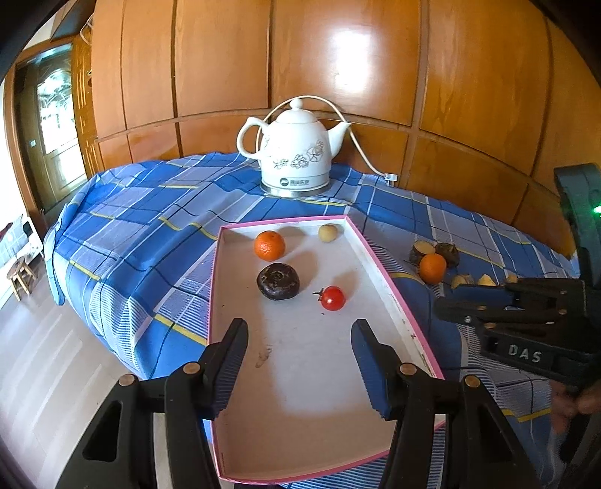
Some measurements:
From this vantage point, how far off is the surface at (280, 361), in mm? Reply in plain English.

The z-distance from the camera to the surface at (280, 361) is 197 mm.

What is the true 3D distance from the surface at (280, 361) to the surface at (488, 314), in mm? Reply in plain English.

The vector from the surface at (280, 361) to the surface at (488, 314) has a length of 173 mm.

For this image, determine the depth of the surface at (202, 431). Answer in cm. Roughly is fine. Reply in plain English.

Measured from the camera, the surface at (202, 431) is 5 cm away.

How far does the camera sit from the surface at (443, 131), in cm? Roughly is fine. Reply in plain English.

The distance from the camera to the surface at (443, 131) is 42 cm.

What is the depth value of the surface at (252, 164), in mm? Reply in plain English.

In this image, the depth of the surface at (252, 164) is roughly 582 mm.

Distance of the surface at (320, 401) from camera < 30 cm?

Yes

